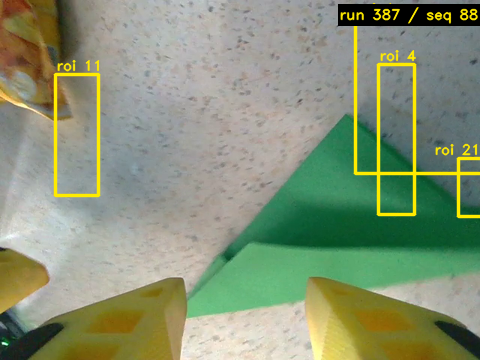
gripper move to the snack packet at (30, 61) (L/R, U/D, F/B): 16 centimeters left, then 6 centimeters up, then 16 centimeters forward
